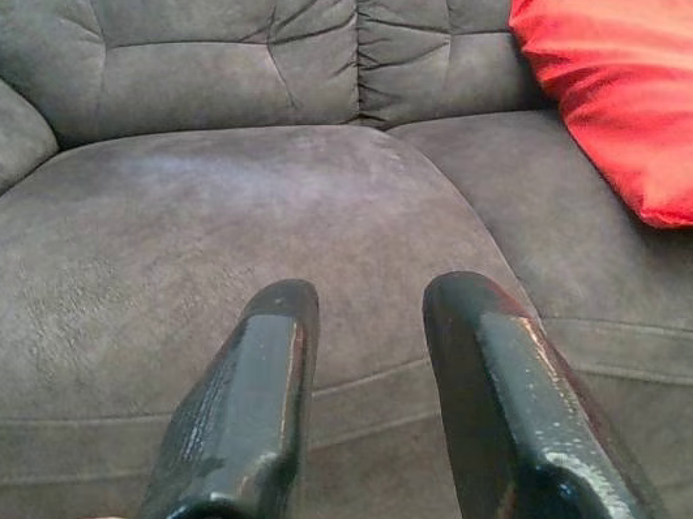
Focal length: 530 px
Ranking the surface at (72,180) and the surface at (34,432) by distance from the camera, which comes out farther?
The surface at (72,180)

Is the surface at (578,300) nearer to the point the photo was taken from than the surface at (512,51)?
Yes

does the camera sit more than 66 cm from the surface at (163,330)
No

